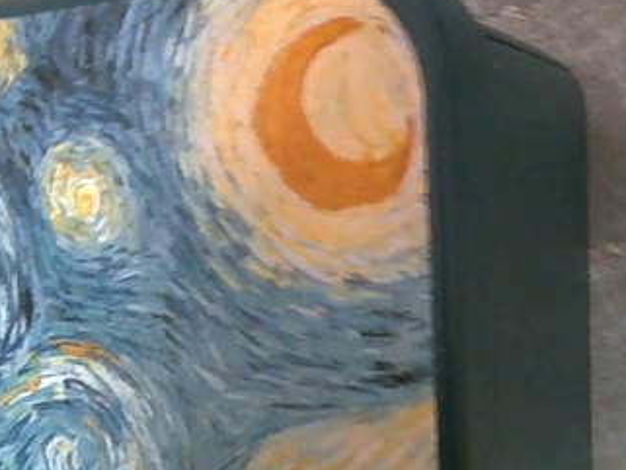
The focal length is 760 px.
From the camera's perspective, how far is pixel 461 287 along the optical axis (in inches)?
3.13

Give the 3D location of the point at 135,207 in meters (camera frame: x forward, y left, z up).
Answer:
(0.097, 0.021, 0.003)

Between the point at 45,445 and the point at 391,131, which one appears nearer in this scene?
the point at 391,131

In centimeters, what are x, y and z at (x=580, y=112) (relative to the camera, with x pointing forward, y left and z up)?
(13.6, -4.9, 2.3)

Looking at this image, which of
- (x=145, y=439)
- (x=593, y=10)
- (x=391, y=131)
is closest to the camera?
(x=391, y=131)

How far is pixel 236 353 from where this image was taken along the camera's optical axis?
0.09 m

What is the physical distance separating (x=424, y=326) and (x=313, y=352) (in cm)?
1.4

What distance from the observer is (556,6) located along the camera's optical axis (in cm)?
13.9

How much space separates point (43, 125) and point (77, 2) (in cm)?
1.6

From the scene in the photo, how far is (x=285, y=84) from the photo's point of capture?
8.4cm

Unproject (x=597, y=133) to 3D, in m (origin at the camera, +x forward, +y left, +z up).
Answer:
(0.137, -0.053, 0.019)

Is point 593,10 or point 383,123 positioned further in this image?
point 593,10

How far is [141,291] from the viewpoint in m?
0.10

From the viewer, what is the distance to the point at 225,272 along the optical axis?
9.1 centimetres

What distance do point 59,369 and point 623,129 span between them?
102 mm

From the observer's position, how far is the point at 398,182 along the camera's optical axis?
0.08m

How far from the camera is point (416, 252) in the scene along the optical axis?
0.08m

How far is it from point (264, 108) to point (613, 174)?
0.08 metres

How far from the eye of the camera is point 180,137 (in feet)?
0.30

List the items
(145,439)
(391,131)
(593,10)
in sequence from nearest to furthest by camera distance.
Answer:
(391,131)
(145,439)
(593,10)

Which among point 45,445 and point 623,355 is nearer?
point 45,445

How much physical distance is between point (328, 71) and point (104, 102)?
31 mm
